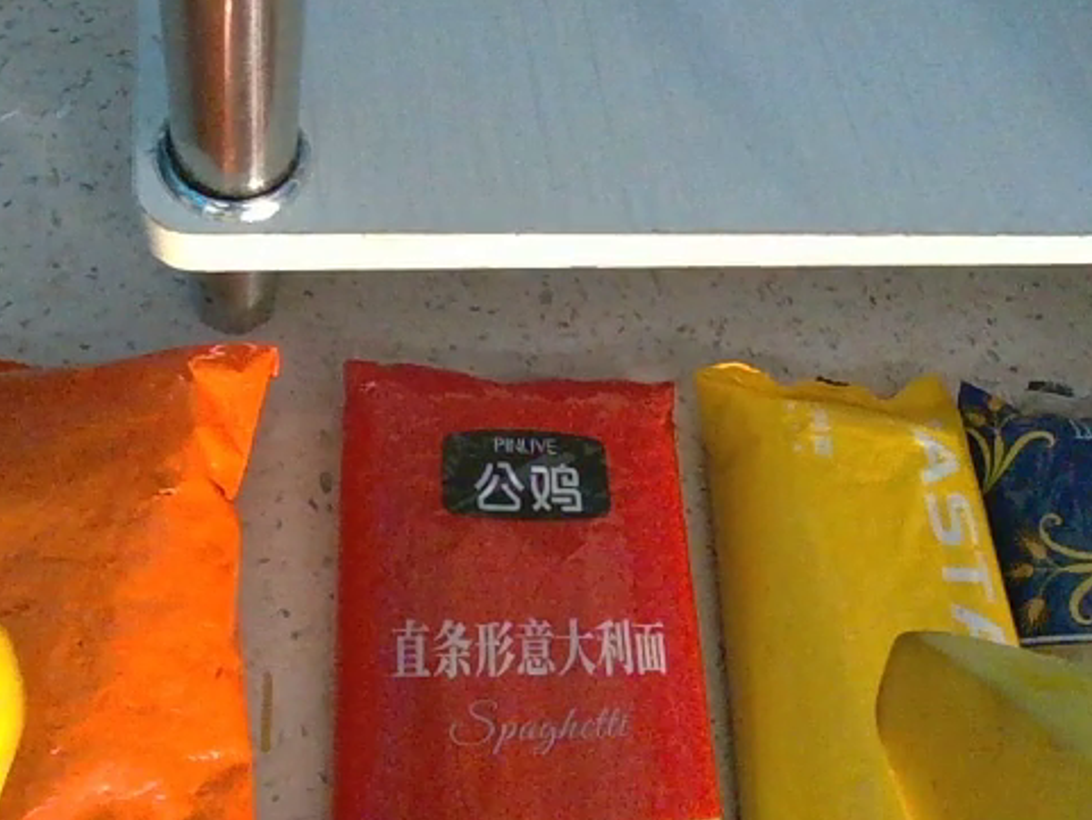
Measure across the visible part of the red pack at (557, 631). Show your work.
Physical span ≈ 8.1 cm
Opposite edges: (339, 631), (695, 631)
Span in the image = 695 - 339 = 356 px
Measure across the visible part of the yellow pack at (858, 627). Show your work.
Physical span ≈ 7.3 cm
Opposite edges: (725, 641), (1009, 613)
Span in the image = √((1009 - 725)² + (641 - 613)²) = 285 px
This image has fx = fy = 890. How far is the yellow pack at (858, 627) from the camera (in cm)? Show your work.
Distance from the camera = focal length · physical span / span in the image = 890 · 7.3 / 285 = 22.8 cm
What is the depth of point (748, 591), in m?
0.22
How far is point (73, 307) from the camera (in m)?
0.23
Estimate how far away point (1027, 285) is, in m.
0.30
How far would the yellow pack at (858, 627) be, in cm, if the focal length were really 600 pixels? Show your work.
Distance from the camera = focal length · physical span / span in the image = 600 · 7.3 / 285 = 15.4 cm
